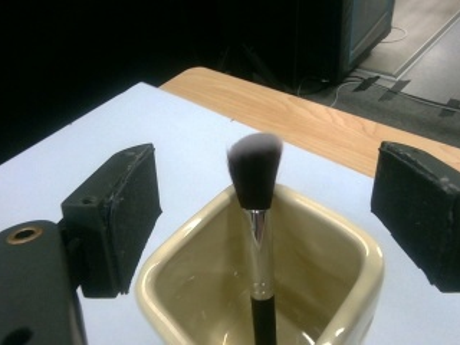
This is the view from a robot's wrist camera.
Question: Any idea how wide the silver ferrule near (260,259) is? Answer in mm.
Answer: 11 millimetres.

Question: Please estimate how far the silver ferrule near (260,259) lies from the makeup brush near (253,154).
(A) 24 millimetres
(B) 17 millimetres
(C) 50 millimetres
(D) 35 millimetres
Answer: C

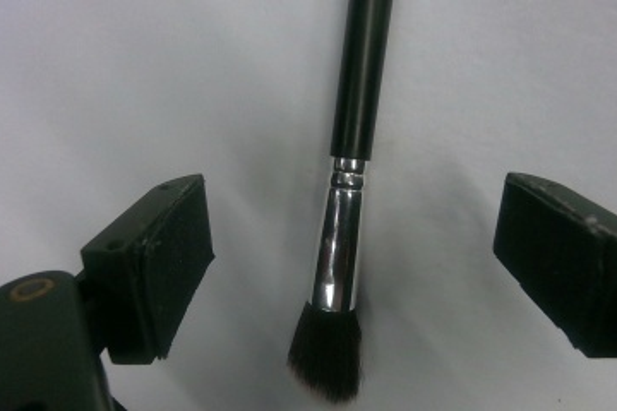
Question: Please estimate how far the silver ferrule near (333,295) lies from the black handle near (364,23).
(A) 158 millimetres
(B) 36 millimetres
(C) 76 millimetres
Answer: C

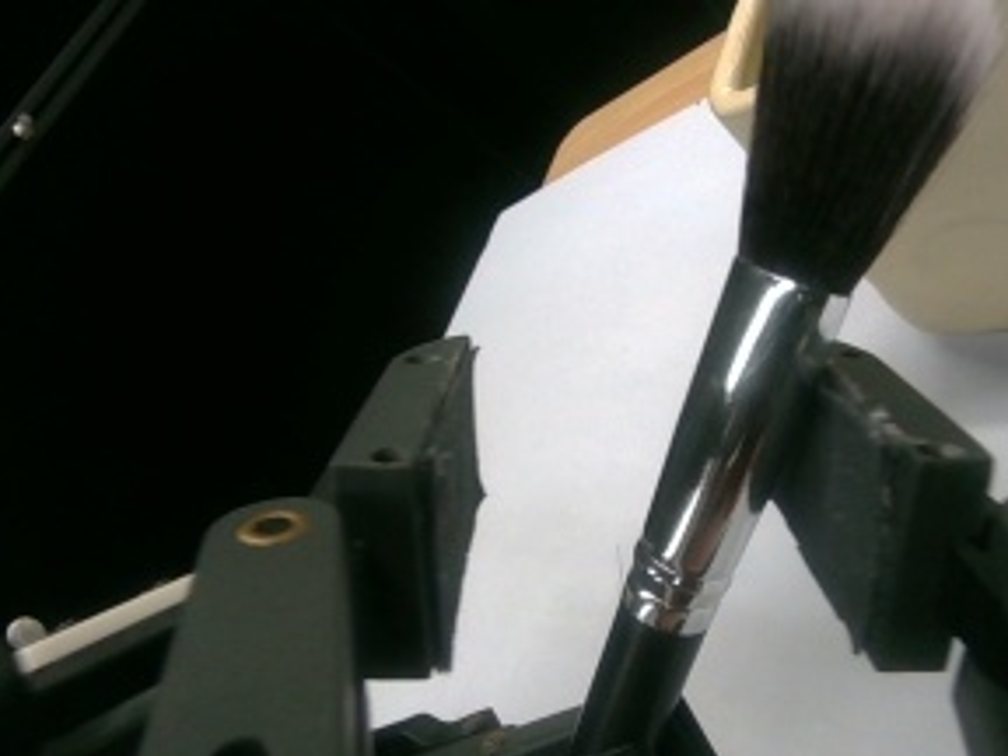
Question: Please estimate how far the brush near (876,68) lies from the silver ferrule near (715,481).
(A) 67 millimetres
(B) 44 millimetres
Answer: B

